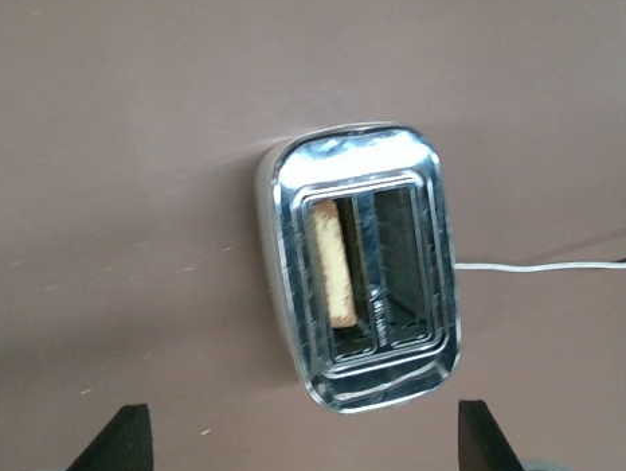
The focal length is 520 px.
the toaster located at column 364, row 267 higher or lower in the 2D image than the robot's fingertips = higher
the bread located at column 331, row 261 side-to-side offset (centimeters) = right by 0.6
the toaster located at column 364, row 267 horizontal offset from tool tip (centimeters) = right by 3.4
